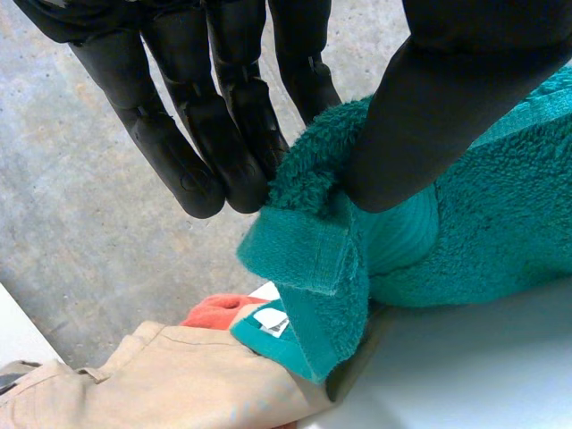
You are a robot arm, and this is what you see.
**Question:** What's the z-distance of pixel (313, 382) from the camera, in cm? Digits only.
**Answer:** 26.4

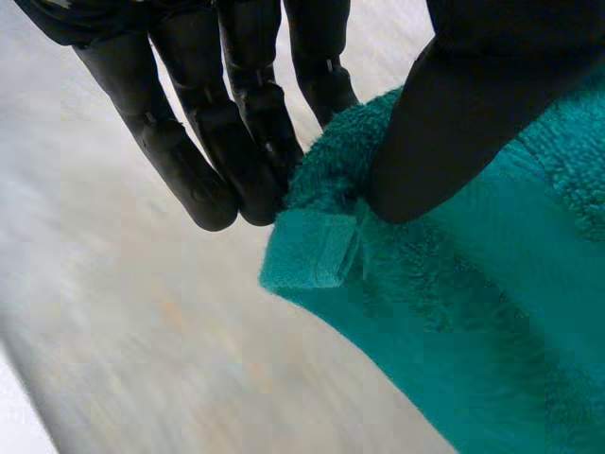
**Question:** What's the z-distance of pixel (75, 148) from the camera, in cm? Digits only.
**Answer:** 63.8

